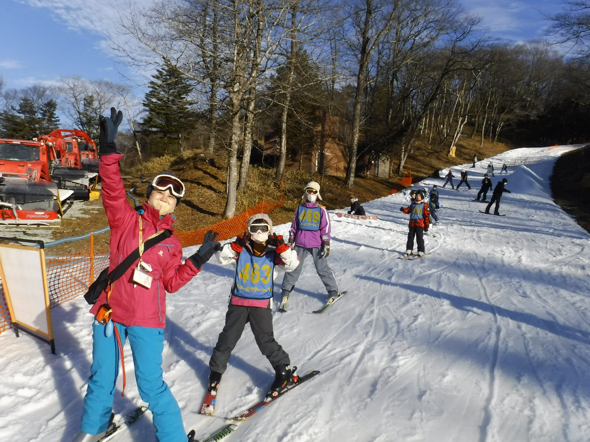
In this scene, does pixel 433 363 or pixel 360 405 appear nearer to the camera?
pixel 360 405

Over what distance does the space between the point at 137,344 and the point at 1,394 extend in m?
2.05

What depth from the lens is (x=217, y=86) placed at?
1309 cm

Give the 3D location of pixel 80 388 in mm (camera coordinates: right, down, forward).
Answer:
(-2139, 1671, 3702)

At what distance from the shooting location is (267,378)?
3.89 meters

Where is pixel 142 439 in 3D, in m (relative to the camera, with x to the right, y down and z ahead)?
(-1.23, 1.76, 3.00)

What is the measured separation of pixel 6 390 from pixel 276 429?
8.76ft

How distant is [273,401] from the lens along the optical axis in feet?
11.6

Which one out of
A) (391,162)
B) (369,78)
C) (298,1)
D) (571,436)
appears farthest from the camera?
(391,162)

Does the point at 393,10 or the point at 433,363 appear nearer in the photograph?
the point at 433,363

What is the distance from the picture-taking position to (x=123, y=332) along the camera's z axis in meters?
2.71

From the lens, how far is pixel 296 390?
12.1 ft

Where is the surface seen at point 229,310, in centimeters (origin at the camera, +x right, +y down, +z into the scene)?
(-61, 84, 347)

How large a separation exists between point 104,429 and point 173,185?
1.97m

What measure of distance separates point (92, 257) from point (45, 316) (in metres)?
2.01

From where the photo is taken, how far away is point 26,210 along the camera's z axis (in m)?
11.7

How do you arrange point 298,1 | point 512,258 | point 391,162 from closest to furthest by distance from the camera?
1. point 512,258
2. point 298,1
3. point 391,162

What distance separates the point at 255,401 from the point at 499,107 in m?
66.2

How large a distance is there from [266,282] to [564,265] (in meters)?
8.74

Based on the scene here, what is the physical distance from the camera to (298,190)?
859 inches

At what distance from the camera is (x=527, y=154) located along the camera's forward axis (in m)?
47.9

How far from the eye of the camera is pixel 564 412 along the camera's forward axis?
11.1ft

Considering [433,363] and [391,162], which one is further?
[391,162]
